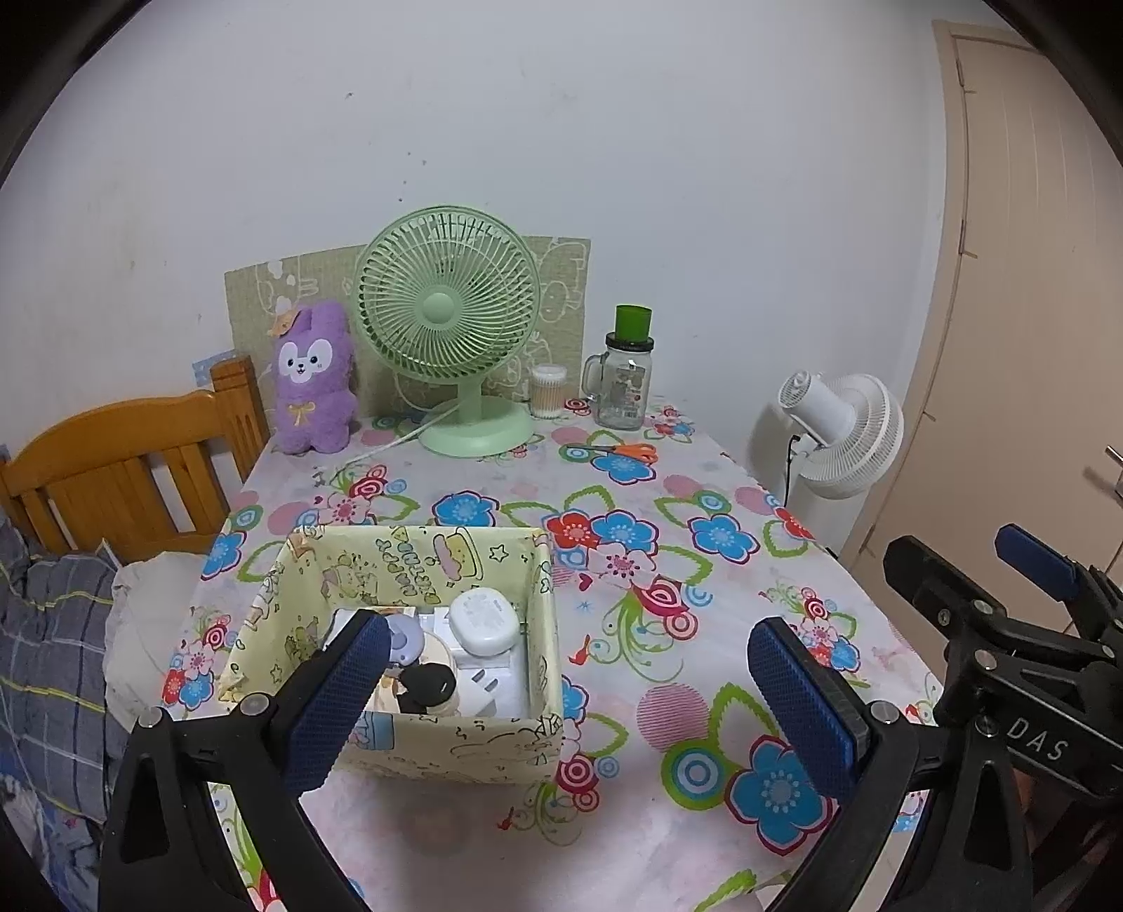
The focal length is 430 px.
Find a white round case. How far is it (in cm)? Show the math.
Pixel: (485, 621)
Endpoints: (454, 635), (514, 608)
Size in the image = √((514 - 454)² + (635 - 608)²) = 66 px
Actual size ≈ 4.6 cm
Depth = focal length · actual size / size in the image = 430 · 4.6 / 66 = 30.0 cm
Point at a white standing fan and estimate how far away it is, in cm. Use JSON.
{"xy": [846, 431], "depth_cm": 74.1}
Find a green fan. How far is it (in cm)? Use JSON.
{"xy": [450, 329], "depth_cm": 43.5}
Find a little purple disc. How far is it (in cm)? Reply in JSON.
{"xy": [402, 635], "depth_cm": 26.5}
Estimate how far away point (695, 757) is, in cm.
25.4
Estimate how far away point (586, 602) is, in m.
0.376
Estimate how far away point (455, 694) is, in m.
0.240
